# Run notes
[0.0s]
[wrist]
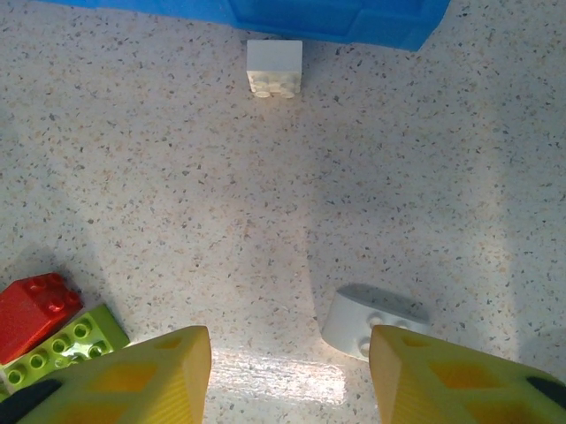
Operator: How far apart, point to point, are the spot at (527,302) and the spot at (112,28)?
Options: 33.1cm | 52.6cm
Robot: 33.1cm
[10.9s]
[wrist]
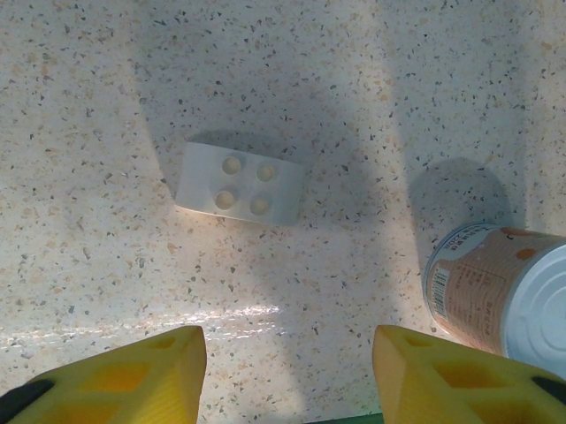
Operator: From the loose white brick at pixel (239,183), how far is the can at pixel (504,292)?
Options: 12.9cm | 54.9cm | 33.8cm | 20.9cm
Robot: 12.9cm
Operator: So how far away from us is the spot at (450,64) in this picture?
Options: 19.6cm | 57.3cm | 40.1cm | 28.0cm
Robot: 19.6cm
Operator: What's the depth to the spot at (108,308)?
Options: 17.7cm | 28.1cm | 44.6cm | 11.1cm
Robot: 17.7cm
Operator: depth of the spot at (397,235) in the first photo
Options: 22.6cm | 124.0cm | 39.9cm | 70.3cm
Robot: 22.6cm
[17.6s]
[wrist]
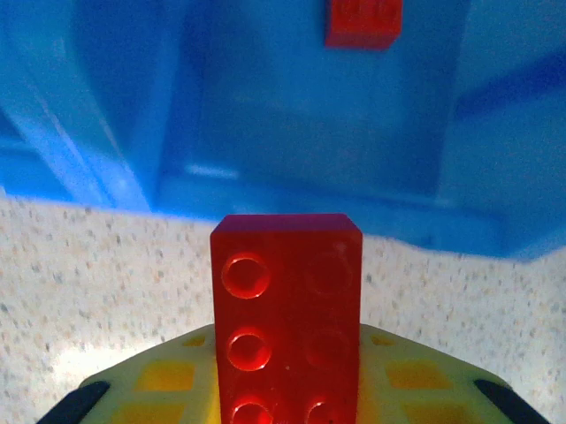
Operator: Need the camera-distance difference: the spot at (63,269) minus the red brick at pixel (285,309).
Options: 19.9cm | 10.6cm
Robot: 10.6cm
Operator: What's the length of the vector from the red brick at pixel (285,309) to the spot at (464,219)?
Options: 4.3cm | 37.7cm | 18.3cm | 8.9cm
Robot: 8.9cm
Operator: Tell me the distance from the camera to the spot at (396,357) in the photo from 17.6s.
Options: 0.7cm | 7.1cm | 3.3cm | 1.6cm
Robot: 7.1cm
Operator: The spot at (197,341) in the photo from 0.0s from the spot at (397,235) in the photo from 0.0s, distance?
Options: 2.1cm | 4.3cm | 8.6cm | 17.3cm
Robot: 17.3cm
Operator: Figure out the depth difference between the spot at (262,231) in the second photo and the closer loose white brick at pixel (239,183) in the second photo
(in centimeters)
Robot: 2.6cm
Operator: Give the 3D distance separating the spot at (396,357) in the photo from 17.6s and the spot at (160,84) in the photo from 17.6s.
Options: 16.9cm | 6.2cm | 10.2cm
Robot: 10.2cm
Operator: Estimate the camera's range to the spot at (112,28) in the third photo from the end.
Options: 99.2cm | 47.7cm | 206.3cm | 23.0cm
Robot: 23.0cm
